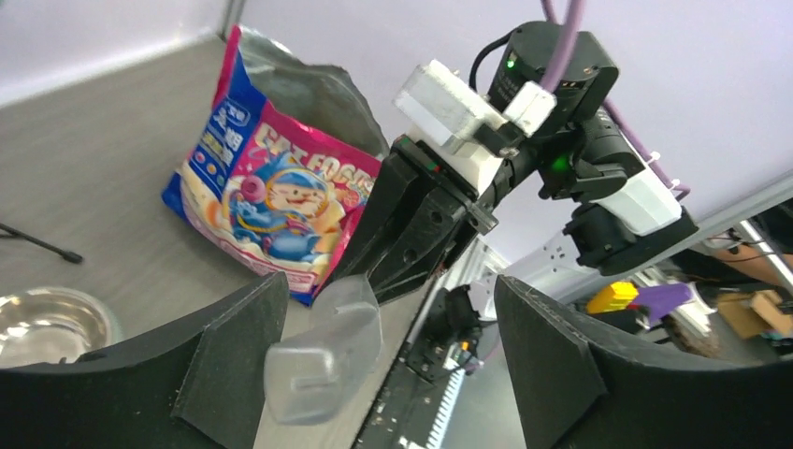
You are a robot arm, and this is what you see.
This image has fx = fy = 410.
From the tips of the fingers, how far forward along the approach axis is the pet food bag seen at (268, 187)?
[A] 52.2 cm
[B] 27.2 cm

[B]

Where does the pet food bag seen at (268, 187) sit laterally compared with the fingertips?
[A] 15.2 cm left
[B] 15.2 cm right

[A]

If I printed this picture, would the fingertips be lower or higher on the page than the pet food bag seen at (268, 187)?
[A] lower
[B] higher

[A]

